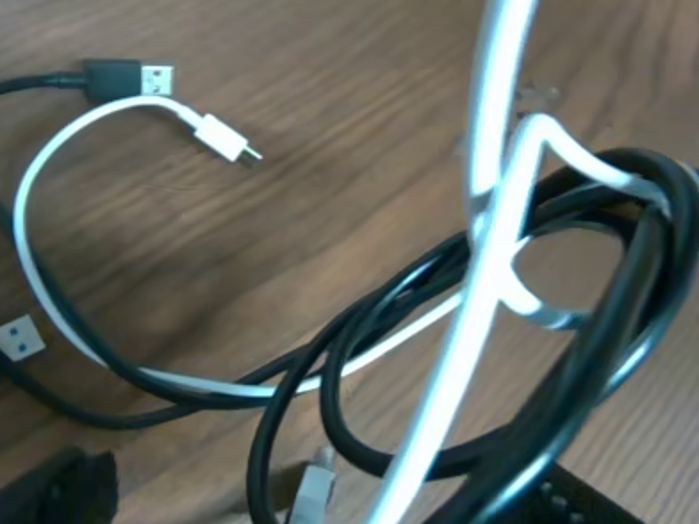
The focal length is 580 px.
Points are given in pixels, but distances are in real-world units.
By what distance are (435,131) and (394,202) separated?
4.8 centimetres

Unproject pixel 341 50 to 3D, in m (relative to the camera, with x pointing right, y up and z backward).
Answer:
(-0.005, 0.100, -0.278)

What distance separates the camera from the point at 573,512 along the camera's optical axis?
75 millimetres

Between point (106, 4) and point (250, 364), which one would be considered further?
point (106, 4)

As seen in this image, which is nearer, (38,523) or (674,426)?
(38,523)

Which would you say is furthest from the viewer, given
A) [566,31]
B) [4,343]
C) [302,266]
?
[566,31]

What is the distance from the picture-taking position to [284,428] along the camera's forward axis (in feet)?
0.658

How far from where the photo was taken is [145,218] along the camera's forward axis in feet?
0.695

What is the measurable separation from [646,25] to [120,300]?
35.2 centimetres

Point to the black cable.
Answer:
(653, 223)

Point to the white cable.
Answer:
(22, 225)

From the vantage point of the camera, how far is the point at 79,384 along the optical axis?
0.597 feet

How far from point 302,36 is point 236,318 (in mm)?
142

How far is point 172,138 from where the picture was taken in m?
0.229

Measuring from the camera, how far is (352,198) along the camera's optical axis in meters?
0.247

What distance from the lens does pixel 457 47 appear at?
30.6 cm

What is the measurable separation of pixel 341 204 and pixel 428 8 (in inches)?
5.31

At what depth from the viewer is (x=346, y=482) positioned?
201mm

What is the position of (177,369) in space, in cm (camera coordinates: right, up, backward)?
(-6.0, -3.7, -19.5)
